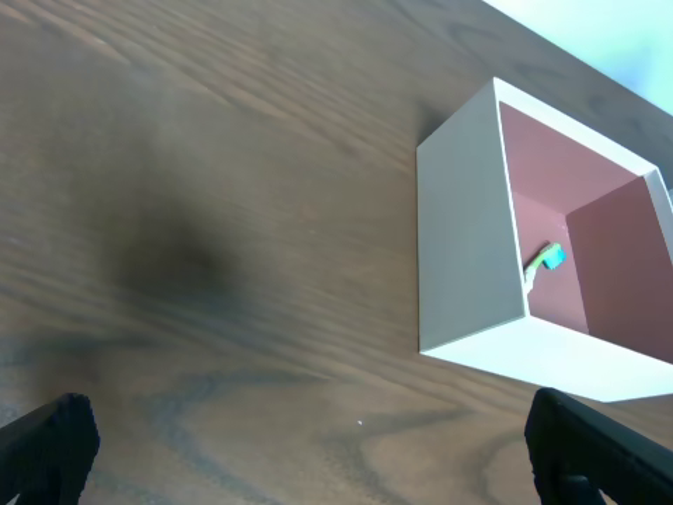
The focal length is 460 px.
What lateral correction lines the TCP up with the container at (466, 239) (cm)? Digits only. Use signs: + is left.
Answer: -11.4
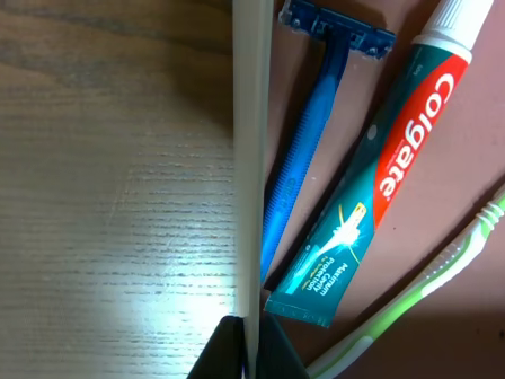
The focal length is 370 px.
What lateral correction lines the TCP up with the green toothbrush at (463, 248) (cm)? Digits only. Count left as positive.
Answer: -10.4
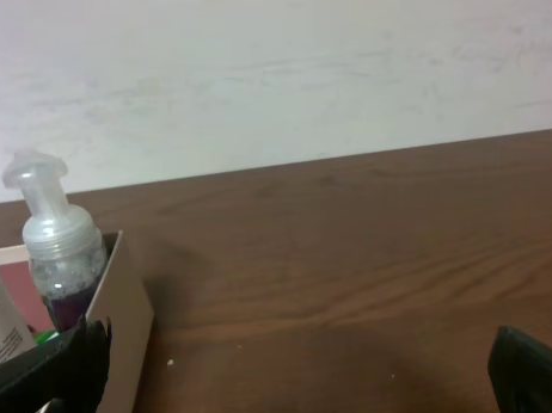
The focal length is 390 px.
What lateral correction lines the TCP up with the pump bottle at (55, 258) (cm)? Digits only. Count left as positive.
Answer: 15.1
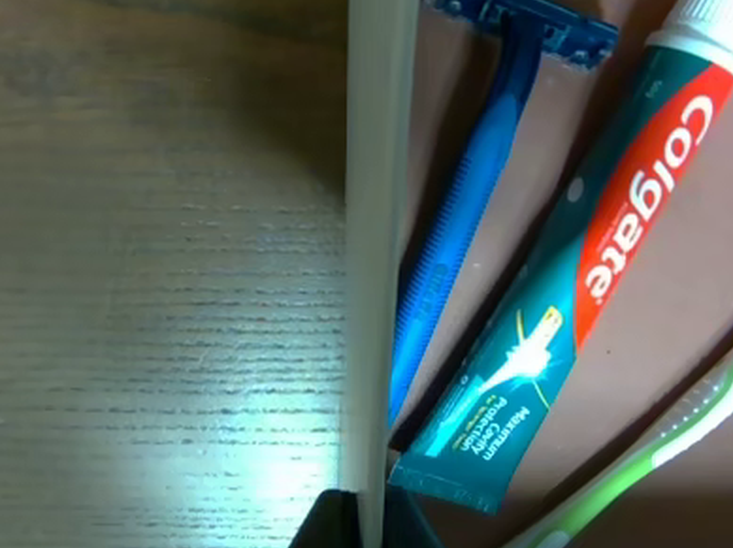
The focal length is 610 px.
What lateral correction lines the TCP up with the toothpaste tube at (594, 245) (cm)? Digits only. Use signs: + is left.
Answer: -5.7
